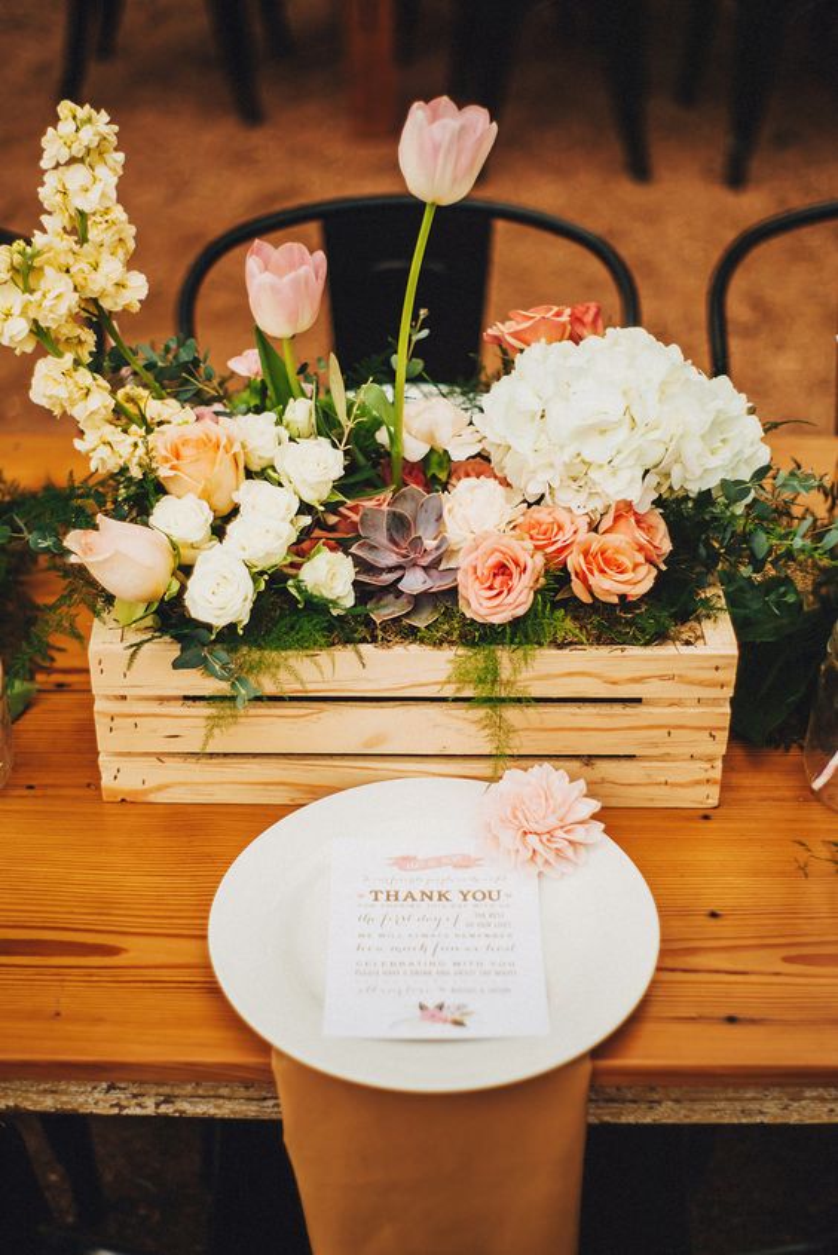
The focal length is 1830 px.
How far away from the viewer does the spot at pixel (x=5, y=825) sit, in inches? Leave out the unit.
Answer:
48
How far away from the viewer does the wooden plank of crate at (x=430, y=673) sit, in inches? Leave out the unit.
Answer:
47
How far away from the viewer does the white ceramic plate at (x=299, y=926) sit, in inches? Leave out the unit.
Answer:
44
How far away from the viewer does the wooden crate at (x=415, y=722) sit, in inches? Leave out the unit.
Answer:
48
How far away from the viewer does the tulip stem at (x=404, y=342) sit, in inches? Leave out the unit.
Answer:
47
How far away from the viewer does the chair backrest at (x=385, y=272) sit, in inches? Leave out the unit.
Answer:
70
